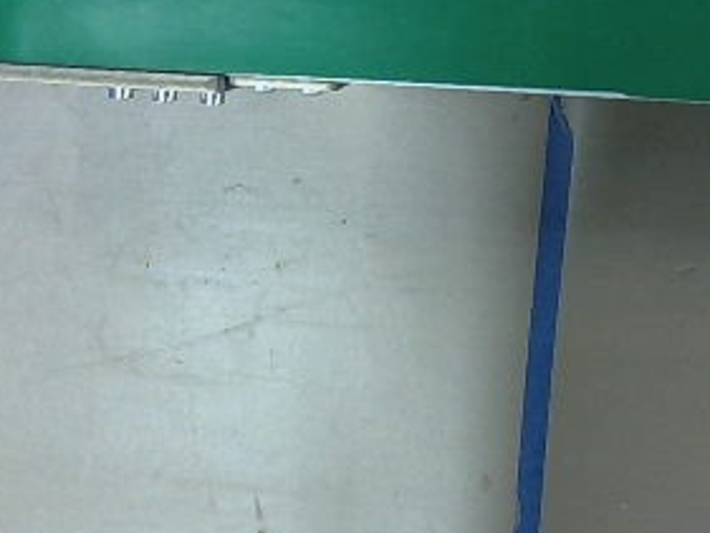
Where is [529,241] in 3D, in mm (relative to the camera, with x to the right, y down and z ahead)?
(65, -9, 436)

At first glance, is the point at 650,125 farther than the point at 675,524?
No

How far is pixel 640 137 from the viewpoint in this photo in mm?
423

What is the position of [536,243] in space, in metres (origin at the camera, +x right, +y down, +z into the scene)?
(0.068, -0.008, 0.436)

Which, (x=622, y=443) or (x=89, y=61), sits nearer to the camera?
(x=89, y=61)

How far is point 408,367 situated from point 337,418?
34 millimetres

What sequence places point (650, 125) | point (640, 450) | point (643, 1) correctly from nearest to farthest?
point (643, 1)
point (650, 125)
point (640, 450)

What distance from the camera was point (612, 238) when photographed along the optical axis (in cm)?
43.2

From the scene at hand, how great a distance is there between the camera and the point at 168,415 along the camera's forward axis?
0.468m

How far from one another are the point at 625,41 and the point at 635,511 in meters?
0.199

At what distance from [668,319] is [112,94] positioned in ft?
0.733

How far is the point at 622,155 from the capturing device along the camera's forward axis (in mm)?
425

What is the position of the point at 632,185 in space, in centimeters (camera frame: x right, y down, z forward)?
(10.3, -3.0, 42.7)

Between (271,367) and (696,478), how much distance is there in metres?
0.170

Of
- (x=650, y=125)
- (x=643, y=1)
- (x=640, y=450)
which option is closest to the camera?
(x=643, y=1)

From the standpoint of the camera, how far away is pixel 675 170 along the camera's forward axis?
0.424 m

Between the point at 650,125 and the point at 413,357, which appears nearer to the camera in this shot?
the point at 650,125

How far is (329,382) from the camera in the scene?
1.501 ft

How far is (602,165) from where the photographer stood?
42.7 cm

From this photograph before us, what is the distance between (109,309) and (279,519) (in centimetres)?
10.5

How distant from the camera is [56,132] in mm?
447

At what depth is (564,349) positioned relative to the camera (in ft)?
1.457

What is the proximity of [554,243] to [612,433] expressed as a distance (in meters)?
0.078
